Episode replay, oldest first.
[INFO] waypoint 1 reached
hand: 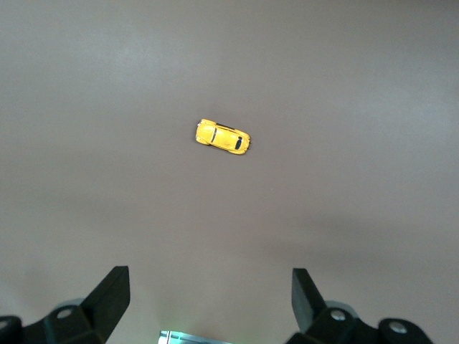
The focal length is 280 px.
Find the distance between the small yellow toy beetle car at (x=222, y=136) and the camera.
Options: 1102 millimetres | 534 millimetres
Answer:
534 millimetres
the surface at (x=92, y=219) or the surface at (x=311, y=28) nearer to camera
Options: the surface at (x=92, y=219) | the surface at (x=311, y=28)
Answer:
the surface at (x=311, y=28)
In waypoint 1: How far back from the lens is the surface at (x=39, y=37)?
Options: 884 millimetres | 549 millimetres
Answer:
549 millimetres
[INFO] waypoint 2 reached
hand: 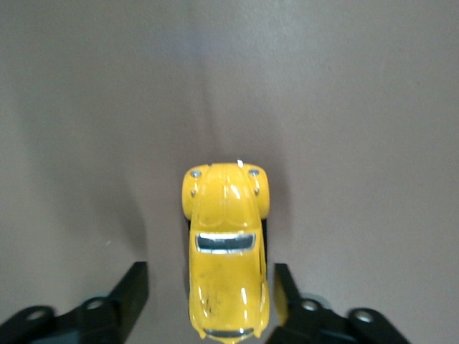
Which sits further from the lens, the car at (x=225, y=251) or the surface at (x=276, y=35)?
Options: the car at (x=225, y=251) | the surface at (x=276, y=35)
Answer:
the surface at (x=276, y=35)
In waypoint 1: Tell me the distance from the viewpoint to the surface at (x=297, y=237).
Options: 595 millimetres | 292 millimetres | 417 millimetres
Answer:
595 millimetres
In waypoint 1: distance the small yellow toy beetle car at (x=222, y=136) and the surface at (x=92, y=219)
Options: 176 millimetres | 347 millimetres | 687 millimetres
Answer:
347 millimetres
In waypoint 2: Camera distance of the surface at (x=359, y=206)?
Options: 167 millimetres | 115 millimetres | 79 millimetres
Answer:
167 millimetres
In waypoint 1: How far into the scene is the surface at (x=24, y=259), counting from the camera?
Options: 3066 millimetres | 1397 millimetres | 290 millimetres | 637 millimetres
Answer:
637 millimetres
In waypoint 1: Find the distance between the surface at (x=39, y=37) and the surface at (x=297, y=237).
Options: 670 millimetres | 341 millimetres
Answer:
670 millimetres
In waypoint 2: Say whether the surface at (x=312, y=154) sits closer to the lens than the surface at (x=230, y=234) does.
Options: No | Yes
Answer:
No
